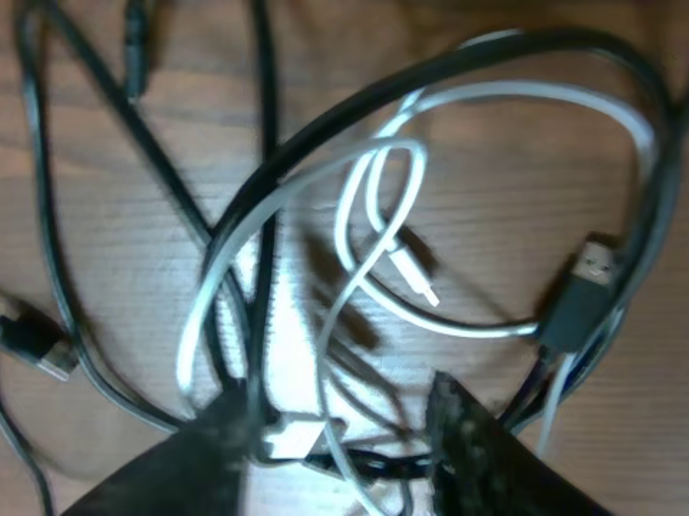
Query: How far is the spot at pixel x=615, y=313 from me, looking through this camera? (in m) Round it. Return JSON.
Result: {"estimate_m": 0.17}
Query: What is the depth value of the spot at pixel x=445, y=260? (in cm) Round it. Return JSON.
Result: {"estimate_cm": 17}
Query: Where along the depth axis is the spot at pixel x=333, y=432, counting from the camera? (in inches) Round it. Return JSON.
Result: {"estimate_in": 8}
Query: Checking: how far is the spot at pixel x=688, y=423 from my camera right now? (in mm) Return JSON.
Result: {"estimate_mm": 199}
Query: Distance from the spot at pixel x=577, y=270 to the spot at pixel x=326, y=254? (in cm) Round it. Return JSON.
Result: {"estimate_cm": 9}
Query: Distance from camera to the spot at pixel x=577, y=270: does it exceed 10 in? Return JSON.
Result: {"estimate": false}
